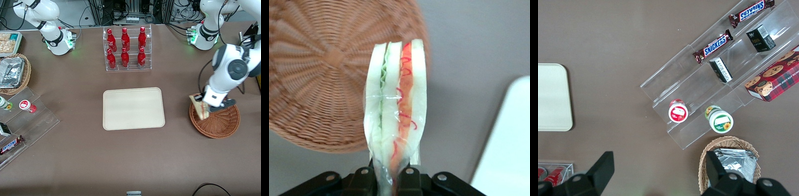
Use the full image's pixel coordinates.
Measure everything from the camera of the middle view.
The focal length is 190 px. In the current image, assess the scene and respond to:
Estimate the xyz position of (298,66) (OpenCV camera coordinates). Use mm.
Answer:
(-167, -52, 324)

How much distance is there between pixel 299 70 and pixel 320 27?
80 millimetres

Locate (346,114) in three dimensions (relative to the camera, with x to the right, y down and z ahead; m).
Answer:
(-0.091, 0.028, 0.339)

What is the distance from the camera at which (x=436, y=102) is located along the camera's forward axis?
1.109ft

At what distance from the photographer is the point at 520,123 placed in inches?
13.24

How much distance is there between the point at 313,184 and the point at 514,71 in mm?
331

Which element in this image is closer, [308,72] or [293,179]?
[308,72]

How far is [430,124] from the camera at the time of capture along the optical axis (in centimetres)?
34.9

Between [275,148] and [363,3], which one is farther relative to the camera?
[275,148]

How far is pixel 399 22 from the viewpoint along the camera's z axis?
11.20 inches

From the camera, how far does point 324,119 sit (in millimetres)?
341

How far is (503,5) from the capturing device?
0.29 m

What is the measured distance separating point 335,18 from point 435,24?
15.6 cm

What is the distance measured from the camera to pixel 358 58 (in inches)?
12.26

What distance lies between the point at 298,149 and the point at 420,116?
1.079 ft

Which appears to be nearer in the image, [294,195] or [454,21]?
[294,195]

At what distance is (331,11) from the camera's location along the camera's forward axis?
296mm
